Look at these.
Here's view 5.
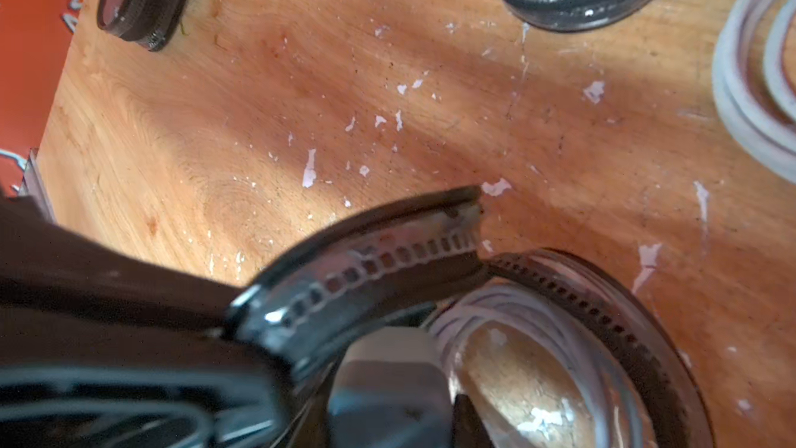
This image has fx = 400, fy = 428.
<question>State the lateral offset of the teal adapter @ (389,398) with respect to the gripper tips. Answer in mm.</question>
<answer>1 mm to the left.</answer>
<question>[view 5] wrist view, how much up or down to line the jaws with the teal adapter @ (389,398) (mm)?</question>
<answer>16 mm up.</answer>
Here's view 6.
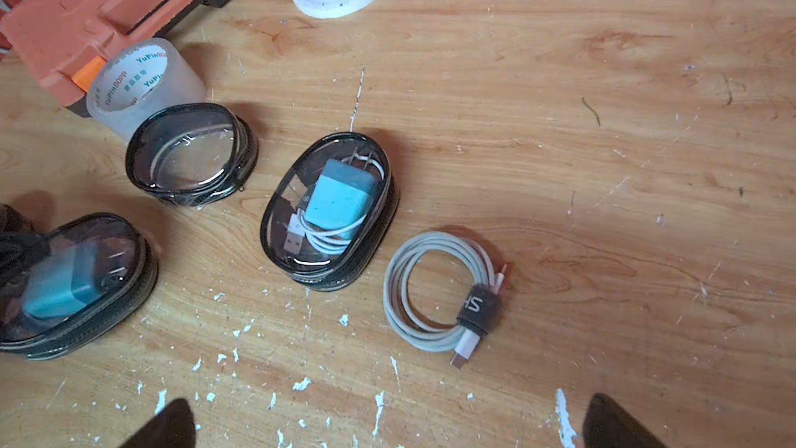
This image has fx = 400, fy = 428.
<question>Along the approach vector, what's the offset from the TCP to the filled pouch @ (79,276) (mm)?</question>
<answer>169 mm.</answer>
